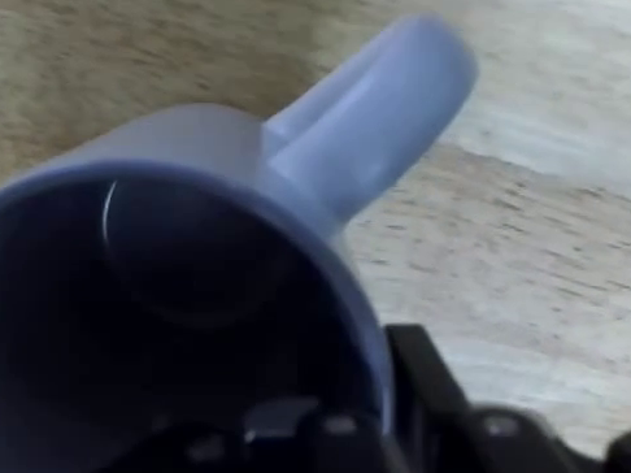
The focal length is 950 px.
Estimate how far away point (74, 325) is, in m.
0.249
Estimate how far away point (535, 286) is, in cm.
27.7
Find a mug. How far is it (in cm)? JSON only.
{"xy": [138, 300], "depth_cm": 28.1}
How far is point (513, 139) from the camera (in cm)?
26.6
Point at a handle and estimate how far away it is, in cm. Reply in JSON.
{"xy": [352, 135], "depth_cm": 17.1}
